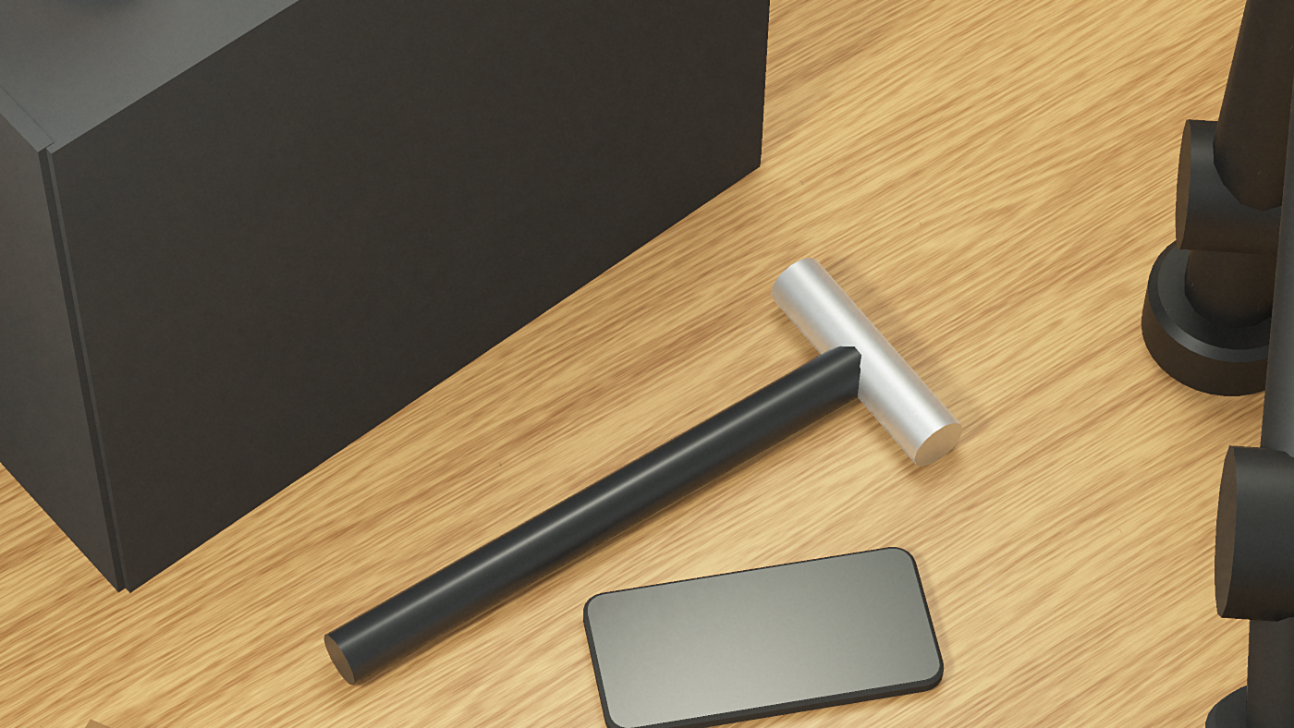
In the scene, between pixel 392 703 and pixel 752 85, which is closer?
pixel 392 703

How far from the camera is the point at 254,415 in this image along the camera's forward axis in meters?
1.733

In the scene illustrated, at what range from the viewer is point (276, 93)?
1582 mm

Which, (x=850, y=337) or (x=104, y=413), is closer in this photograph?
(x=104, y=413)

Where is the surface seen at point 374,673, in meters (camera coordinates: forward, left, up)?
(1.730, 0.117, -0.133)

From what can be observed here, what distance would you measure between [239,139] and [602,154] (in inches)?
9.77

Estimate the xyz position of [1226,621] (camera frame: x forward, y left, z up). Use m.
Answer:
(1.759, -0.253, -0.112)

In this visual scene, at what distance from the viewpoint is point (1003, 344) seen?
184.3cm

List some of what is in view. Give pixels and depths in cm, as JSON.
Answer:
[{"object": "hammer", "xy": [669, 472], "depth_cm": 177.2}]

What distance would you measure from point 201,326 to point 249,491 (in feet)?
0.451

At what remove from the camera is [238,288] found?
65.24 inches

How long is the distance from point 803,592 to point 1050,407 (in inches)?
6.10

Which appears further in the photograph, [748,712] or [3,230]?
[748,712]

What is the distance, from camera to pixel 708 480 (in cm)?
178.6

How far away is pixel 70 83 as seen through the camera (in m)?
1.525

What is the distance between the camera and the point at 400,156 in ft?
5.496

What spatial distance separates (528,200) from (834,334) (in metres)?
0.155

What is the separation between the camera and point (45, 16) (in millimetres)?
1543
